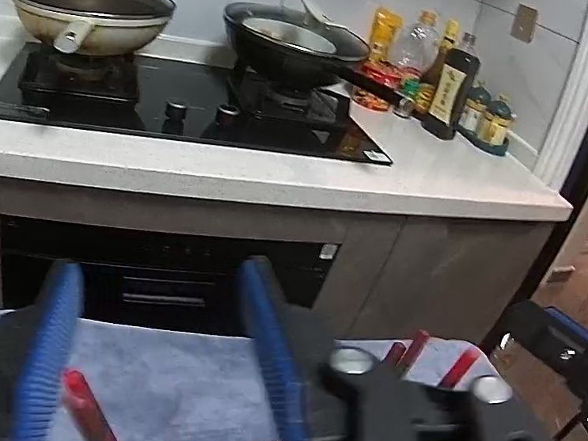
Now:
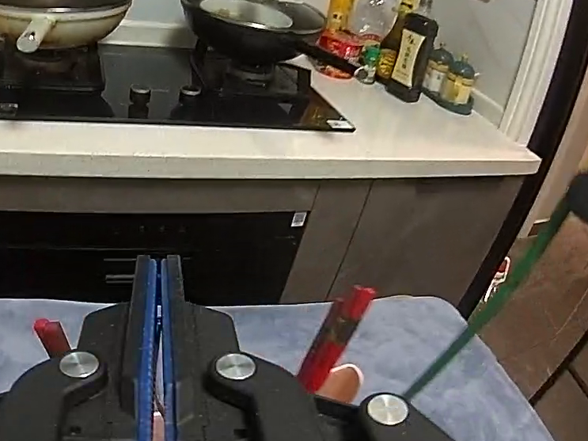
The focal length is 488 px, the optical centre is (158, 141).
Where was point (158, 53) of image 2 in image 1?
[195, 70]
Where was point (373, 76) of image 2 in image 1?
[410, 110]
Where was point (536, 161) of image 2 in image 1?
[567, 207]
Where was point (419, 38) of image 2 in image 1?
[460, 74]
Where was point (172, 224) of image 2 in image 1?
[198, 247]
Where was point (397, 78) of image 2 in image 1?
[435, 114]
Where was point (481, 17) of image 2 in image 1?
[521, 57]
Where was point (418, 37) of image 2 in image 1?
[459, 73]
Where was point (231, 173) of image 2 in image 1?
[265, 199]
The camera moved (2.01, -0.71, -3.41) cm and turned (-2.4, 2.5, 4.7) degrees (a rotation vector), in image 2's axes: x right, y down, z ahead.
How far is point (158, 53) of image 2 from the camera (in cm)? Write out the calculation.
Same point in image 1: (195, 70)
Lens distortion: small
Without the rotation = (195, 70) rotated by (2.4, -2.5, -4.7) degrees = (167, 47)
Disparity in x = 167 - 158 = 9 px, too small to triangulate
Estimated depth ≈ 118.0 cm
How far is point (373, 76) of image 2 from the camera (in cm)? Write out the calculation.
Same point in image 1: (410, 110)
Lens distortion: too large to triangulate
Estimated depth ≈ 121.5 cm
